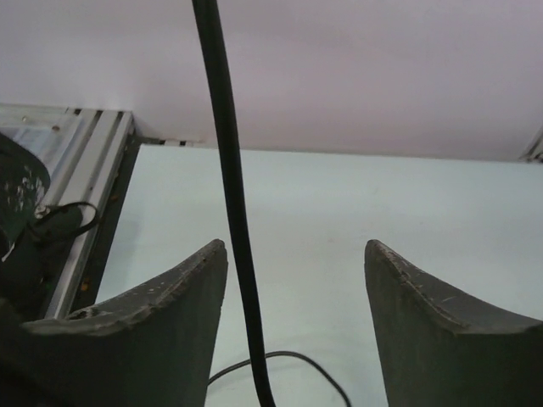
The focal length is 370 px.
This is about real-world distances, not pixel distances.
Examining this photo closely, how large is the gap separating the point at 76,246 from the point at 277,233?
8.10 inches

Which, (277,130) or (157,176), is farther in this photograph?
(277,130)

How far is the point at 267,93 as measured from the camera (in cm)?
55.9

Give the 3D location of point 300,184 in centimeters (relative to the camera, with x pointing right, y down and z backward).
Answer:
(4.0, -2.5, -48.6)

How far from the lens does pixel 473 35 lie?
20.24 inches

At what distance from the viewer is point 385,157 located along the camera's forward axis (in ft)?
1.826

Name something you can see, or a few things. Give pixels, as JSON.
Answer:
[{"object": "cable", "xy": [231, 195]}]

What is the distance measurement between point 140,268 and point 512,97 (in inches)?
24.81

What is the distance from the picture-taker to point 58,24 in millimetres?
476

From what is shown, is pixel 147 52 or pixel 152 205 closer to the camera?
pixel 152 205

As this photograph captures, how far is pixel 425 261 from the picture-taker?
410 millimetres

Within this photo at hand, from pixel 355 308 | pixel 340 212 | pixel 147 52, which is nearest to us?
pixel 355 308

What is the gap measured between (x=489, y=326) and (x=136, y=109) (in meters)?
0.582

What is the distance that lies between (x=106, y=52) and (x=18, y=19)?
0.101 m

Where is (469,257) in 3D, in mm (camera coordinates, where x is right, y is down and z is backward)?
(238, 65, -423)

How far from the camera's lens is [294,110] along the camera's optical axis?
58.1 centimetres

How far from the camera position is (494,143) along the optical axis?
65.5cm

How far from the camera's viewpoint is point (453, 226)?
45.8cm
